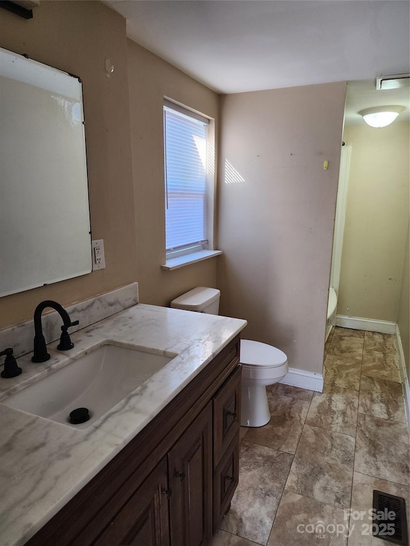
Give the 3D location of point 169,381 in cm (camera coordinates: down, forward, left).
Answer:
(32, 101, 10)

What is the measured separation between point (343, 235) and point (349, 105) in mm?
1387

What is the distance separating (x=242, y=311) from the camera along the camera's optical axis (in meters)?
2.85

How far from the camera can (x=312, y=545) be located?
58.1 inches

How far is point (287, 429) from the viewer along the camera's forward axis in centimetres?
221

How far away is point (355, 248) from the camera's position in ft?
12.3

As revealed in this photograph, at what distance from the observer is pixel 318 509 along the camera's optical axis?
1.65 meters

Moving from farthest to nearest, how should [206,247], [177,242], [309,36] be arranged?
1. [206,247]
2. [177,242]
3. [309,36]

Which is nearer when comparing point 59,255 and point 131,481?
point 131,481

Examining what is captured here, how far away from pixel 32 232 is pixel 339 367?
2.72 meters

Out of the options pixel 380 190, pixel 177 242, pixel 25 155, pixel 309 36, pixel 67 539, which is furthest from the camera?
pixel 380 190

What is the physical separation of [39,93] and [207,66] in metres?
1.17

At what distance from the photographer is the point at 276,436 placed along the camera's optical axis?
2.15m

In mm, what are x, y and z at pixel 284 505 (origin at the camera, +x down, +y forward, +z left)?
(1130, 1671, -384)

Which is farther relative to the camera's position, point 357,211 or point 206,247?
point 357,211

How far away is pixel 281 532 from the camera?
60.5 inches

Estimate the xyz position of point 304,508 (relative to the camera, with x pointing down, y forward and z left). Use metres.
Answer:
(1.13, 1.65, -0.48)

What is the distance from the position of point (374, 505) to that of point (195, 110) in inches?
97.0

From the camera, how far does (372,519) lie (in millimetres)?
1601

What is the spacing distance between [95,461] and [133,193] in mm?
1299

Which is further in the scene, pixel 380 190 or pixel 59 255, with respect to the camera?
pixel 380 190

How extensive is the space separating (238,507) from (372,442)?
948 mm

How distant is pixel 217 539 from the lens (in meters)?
1.52
